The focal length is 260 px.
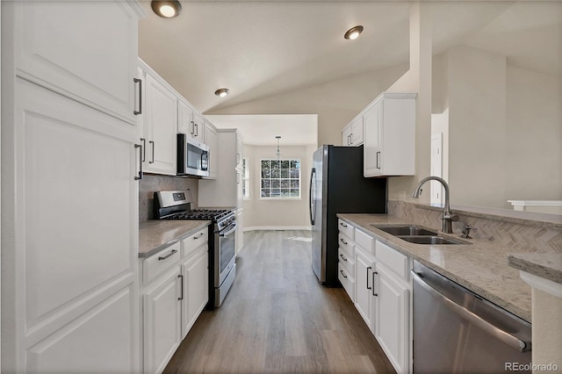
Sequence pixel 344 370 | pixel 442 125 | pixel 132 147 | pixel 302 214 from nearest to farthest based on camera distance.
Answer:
pixel 132 147, pixel 344 370, pixel 442 125, pixel 302 214

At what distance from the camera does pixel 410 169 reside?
2641mm

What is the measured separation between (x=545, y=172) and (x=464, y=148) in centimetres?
171

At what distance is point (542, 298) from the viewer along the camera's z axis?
1.55ft

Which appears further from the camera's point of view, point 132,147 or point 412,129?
point 412,129

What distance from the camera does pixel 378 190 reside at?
10.4ft

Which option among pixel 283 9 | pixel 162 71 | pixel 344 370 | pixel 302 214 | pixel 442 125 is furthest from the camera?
pixel 302 214

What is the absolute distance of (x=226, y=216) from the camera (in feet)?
9.57

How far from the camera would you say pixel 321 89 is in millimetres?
4391

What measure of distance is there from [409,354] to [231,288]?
2.09 meters

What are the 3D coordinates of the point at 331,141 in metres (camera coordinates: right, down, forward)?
(0.84, -0.75, 4.30)

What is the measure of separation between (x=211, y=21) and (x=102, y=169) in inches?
72.5

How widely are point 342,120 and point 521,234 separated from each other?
128 inches

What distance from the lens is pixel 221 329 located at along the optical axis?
84.9 inches

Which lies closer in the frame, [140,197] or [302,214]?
[140,197]

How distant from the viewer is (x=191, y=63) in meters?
2.75

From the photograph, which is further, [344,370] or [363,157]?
[363,157]

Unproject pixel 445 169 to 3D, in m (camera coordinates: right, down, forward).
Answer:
(2.54, -0.26, 3.98)

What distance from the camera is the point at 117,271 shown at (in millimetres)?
1103

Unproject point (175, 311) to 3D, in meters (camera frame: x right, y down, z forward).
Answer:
(-0.70, 0.82, 1.71)

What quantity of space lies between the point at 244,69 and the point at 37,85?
273cm

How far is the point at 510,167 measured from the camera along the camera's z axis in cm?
423

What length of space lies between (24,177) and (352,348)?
2.11m
